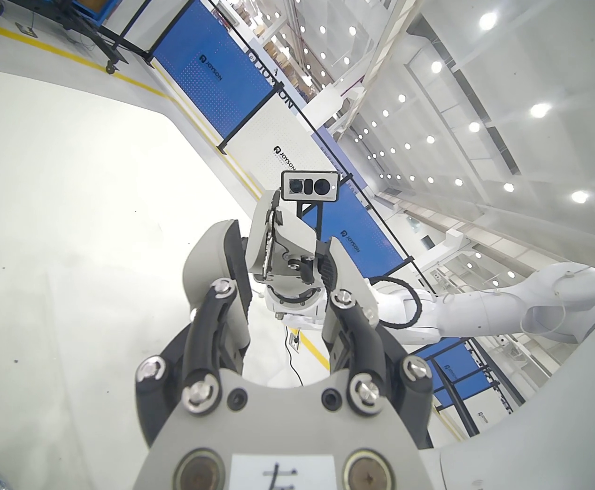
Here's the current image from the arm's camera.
Question: Say how far the spot at pixel x=50, y=212 is from the spot at pixel x=356, y=147. Report lengths in m.
Answer: 7.35 metres

Question: What is the depth value of the spot at pixel x=104, y=361? Report lengths in m.
Answer: 0.19 metres

Question: Work out how far the spot at pixel x=329, y=69 is from the camera's viewpoint. Report lengths in m.
Answer: 6.22 metres

Question: What's the camera's distance to the spot at pixel x=517, y=99? Report lengths in m.
Answer: 3.20 metres

Question: what is distance of the spot at pixel x=50, y=212 to the camera
Report lengths in m.
Answer: 0.22 metres

Question: From this vantage point, how far off is the spot at pixel x=356, y=147? Report lengths in m.
Answer: 6.68 metres

